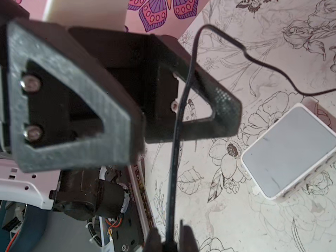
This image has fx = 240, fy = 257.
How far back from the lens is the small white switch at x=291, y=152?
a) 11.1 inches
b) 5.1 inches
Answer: a
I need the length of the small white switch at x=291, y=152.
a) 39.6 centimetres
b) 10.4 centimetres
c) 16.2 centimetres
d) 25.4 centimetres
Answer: b
